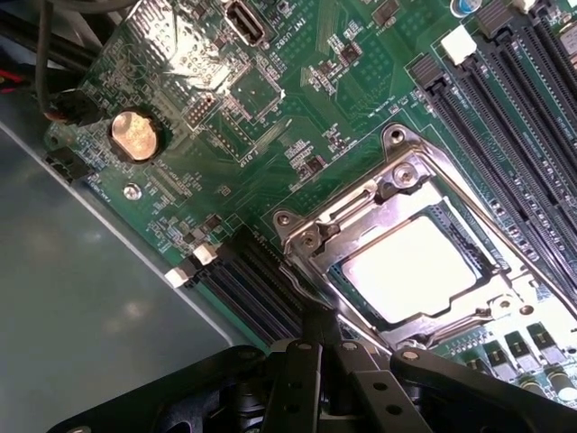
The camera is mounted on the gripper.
Input: Compute the depth of the coin battery at pixel (x=135, y=135) in camera coordinates.
Output: 0.142 m
Input: What distance separates point (x=379, y=387) from the camera?
Output: 0.084 m
Input: depth check: the cpu cover at pixel (x=365, y=226) beyond point (x=206, y=419)?
Output: yes
Input: Work out how far point (x=211, y=107) is from the camera's viewpoint.
Output: 0.136 m
Input: So is point (x=52, y=217) further from the camera than 0.07 m, would you say?
Output: yes
Input: Need depth of point (x=361, y=72) from the camera.
Output: 0.121 m
Input: Range to point (x=446, y=261)?
Output: 0.138 m
Input: What's the camera depth reading for point (x=213, y=257)?
Output: 0.145 m
